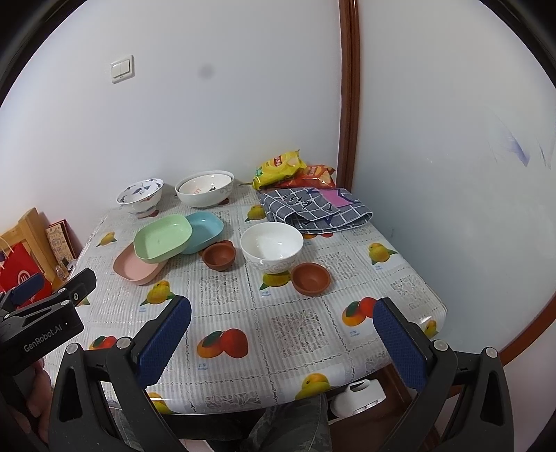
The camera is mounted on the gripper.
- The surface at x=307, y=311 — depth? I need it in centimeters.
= 35.4
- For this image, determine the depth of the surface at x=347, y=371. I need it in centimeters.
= 26.9
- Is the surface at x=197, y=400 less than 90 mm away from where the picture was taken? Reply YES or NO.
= NO
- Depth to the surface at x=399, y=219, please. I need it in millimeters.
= 614
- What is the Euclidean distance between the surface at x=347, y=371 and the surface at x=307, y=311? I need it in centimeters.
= 12.7
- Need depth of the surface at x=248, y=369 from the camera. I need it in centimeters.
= 27.2
